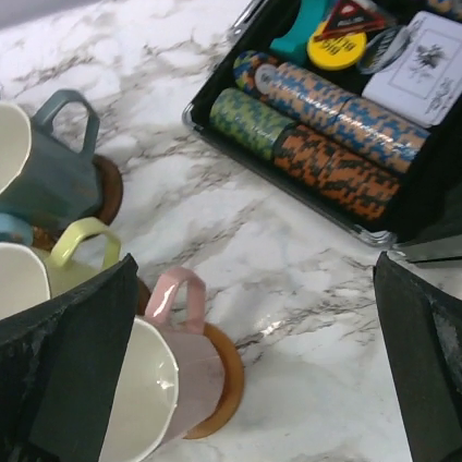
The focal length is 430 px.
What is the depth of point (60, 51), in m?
0.481
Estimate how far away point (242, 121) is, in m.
0.350
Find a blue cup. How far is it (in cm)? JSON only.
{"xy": [2, 162], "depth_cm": 33.2}
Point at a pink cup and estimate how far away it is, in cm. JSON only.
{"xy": [179, 359], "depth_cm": 24.3}
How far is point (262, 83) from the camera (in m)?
0.373
